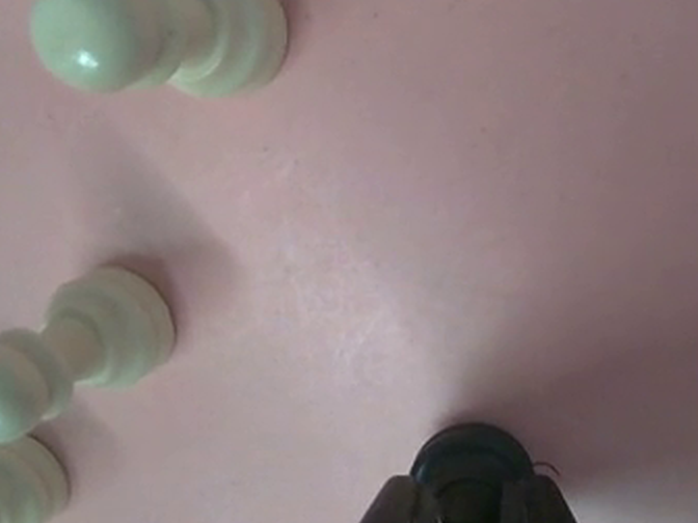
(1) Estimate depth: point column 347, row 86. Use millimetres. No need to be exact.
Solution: 95mm
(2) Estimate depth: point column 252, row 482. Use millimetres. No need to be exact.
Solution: 119mm
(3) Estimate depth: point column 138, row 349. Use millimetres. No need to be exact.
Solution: 111mm
